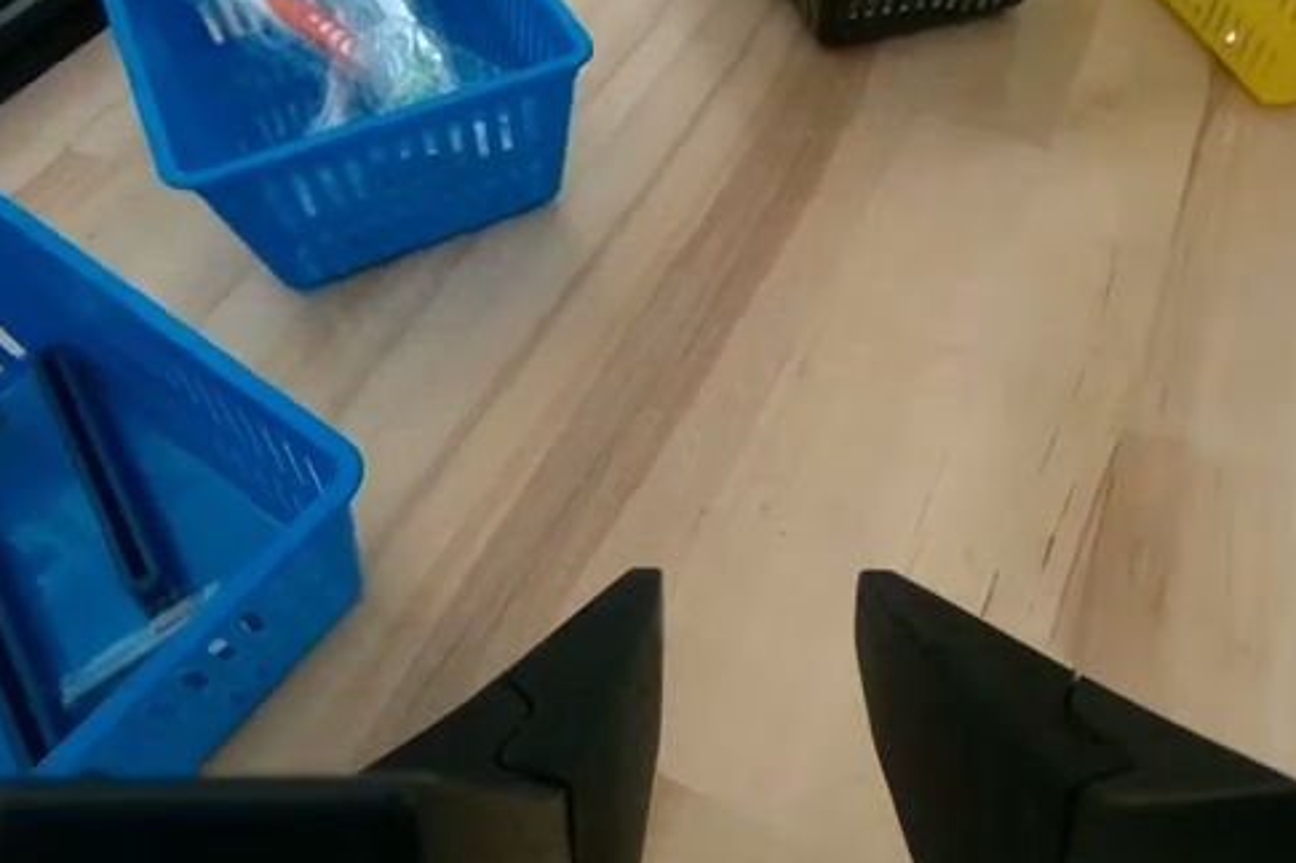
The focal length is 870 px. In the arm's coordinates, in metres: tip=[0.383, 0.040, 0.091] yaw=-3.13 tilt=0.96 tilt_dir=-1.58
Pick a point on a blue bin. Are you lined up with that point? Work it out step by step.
Blue bin: pixel (65, 554)
Where the gripper would land, going straight down: (720, 805)
Error right in the image ≈ -0.162 m
Error up in the image ≈ 0.057 m
Image right, in the arm's axes = (cos(yaw), sin(yaw)) = (cos(-3.13), sin(-3.13)) = (-1.000, -0.012)
Image up, in the arm's axes = (-sin(yaw), cos(yaw)) = (0.012, -1.000)
Move = error right × image right + error up × image up = -0.162 × (-1.000, -0.012) + 0.057 × (0.012, -1.000) = (0.163, -0.055) m
New position = tip + move = (0.383, 0.040) + (0.163, -0.055) = (0.546, -0.015) m
Distance to move = √(0.163² + (-0.055)²) = 0.172 m
Lined up (within 0.02 m)? 0.172 ≥ 0.02, so no
